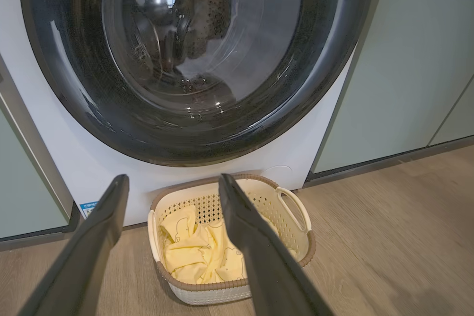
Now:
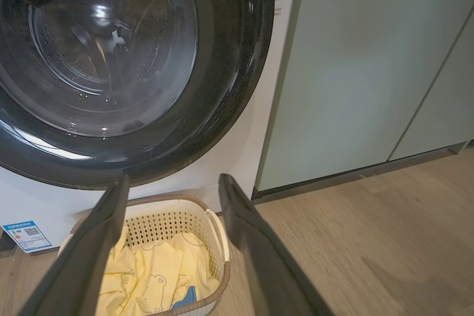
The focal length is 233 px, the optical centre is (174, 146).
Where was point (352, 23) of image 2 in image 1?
[419, 13]
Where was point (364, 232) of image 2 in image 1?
[411, 211]
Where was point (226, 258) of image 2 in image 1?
[309, 228]
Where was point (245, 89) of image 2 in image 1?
[332, 70]
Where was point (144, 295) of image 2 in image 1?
[224, 266]
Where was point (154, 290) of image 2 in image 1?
[234, 261]
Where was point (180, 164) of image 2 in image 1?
[260, 142]
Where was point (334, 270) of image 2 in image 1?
[389, 244]
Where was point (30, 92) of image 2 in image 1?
[132, 72]
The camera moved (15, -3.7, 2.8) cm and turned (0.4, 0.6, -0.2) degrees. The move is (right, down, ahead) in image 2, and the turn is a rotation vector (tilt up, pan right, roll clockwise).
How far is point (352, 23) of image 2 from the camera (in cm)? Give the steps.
Same point in image 1: (419, 13)
Lens distortion: too large to triangulate
Depth by eye: about 37.1 cm
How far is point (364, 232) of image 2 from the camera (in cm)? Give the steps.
Same point in image 1: (411, 211)
Lens distortion: too large to triangulate
Depth by eye: about 57.3 cm
